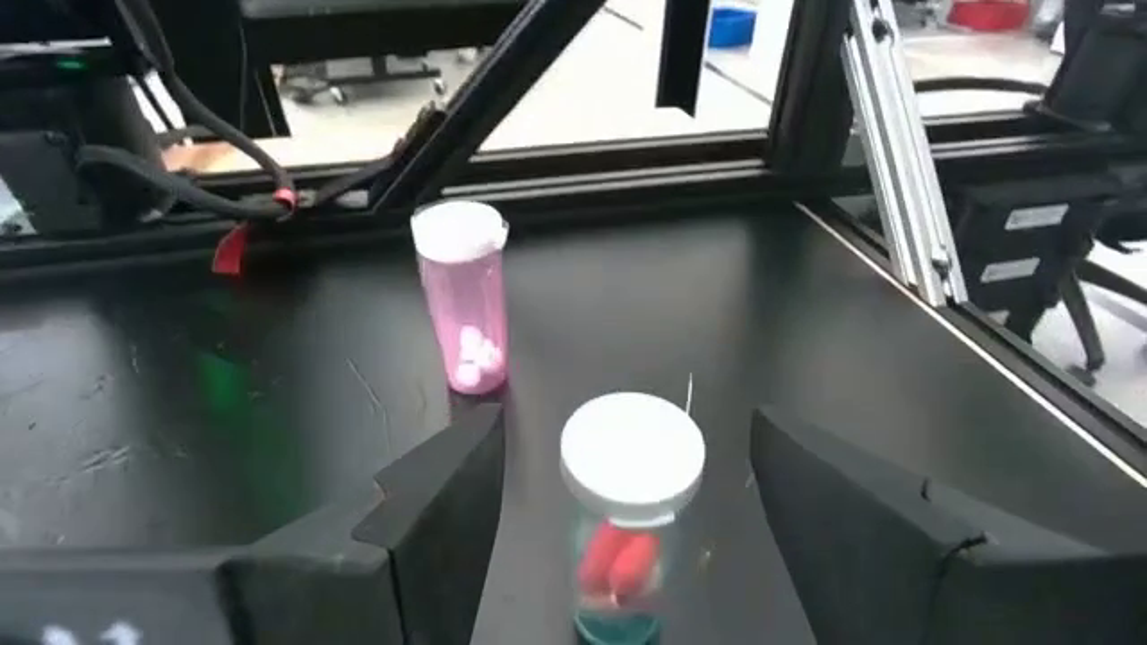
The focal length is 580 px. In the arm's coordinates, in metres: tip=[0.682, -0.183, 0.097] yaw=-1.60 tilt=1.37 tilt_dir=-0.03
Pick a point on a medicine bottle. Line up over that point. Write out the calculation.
Medicine bottle: pixel (631, 436)
Going straight down, the gripper lands at: (632, 428)
Gap right in the picture: about -0.001 m
Gap up in the picture: about -0.004 m
Picture right, in the arm's axes = (cos(yaw), sin(yaw)) = (cos(-1.60), sin(-1.60)) = (-0.029, -1.000)
Picture up, in the arm's axes = (-sin(yaw), cos(yaw)) = (1.000, -0.029)
Move = gap right * picture right + gap up * picture up = -0.001 * (-0.029, -1.000) + (-0.004) * (1.000, -0.029) = (-0.004, 0.001) m
Target = tip + move = (0.682, -0.183) + (-0.004, 0.001) = (0.678, -0.182) m
Distance to move = sqrt((-0.004)^2 + 0.001^2) = 0.004 m
Already lined up (within 0.02 m)? 0.004 < 0.02, so yes
